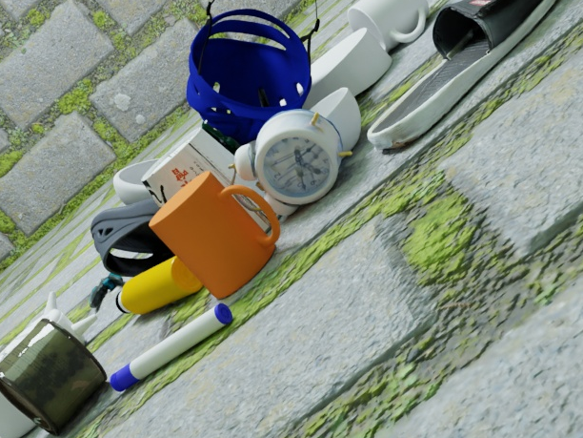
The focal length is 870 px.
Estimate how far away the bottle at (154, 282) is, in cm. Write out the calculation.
Opposite edges: (117, 307), (190, 270)
True span ≈ 8.9 cm
Span in the image = √((190 - 117)² + (307 - 270)²) = 82 px
Depth = focal length · true span / span in the image = 870 · 8.9 / 82 = 94.4 cm
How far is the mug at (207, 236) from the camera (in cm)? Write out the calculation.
Opposite edges: (182, 187), (260, 270)
True span ≈ 10.8 cm
Span in the image = √((260 - 182)² + (270 - 187)²) = 114 px
Depth = focal length · true span / span in the image = 870 · 10.8 / 114 = 82.4 cm
